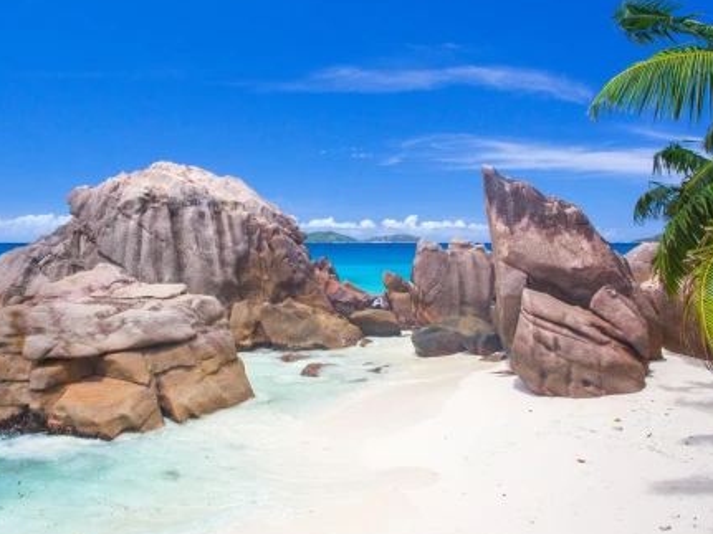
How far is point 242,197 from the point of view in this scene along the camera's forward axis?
30.6 meters

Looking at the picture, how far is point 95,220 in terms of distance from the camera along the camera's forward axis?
84.3 feet

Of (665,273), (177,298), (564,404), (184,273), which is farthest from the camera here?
(184,273)

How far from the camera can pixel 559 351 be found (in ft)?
45.2

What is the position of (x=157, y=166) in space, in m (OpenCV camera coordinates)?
(-9.05, -4.58, 29.05)

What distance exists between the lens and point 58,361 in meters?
13.1

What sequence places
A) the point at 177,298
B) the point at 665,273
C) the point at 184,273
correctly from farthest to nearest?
the point at 184,273
the point at 177,298
the point at 665,273

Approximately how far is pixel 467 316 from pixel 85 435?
15.9m

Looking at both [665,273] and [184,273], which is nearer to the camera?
[665,273]

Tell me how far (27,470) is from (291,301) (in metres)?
16.1

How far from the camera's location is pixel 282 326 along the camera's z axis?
2399cm

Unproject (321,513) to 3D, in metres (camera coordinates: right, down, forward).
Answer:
(-0.49, 3.21, 8.74)

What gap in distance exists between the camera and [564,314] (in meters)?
14.3

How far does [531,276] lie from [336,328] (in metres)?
10.00

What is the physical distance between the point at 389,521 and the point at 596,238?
9960 millimetres

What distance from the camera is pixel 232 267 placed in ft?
83.4

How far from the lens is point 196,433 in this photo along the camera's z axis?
1277 cm

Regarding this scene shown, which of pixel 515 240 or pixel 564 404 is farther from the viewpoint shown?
pixel 515 240

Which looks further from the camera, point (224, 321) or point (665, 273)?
point (224, 321)

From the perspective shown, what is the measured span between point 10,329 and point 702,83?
42.0 ft

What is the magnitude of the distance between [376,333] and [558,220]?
11827mm

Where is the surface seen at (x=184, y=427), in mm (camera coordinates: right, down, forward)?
(-3510, 3221, 13165)

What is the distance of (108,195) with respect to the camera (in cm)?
2627
